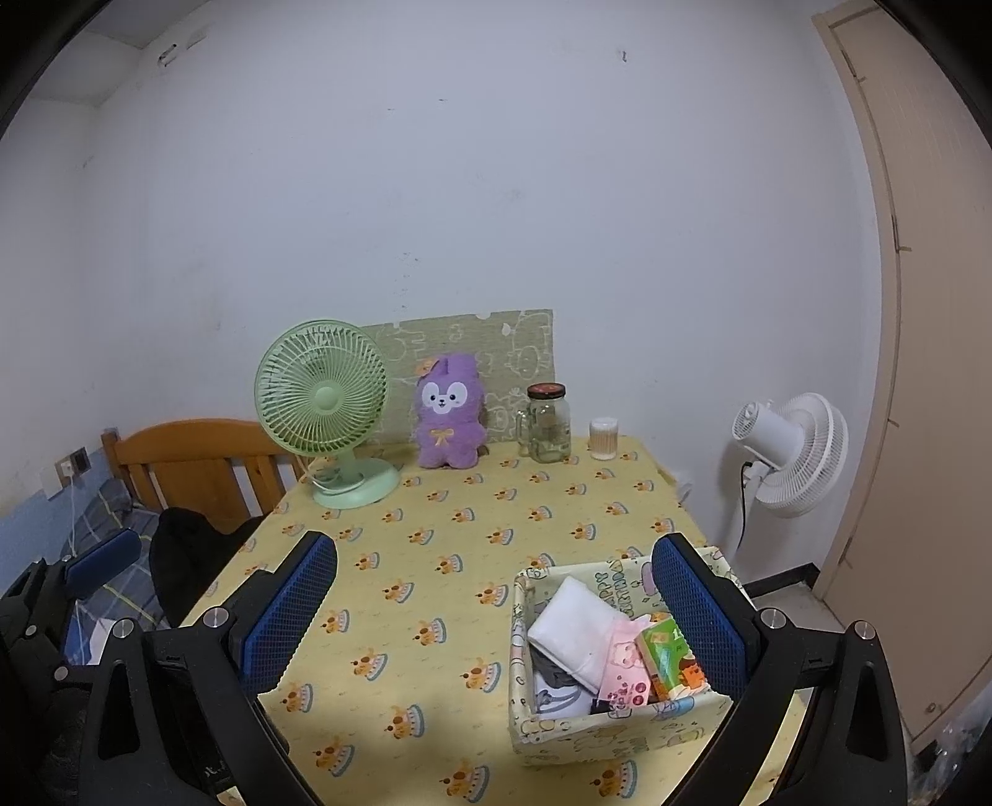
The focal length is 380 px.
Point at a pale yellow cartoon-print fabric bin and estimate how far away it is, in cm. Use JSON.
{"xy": [597, 737], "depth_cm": 17.9}
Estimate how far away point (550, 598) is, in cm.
31.6
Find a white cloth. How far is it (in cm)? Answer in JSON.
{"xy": [573, 630], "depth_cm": 26.7}
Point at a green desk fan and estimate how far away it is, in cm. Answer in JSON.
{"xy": [322, 382], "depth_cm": 51.1}
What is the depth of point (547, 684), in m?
0.283
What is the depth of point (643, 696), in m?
0.220
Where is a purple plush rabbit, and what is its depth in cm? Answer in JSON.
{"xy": [449, 393], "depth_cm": 72.1}
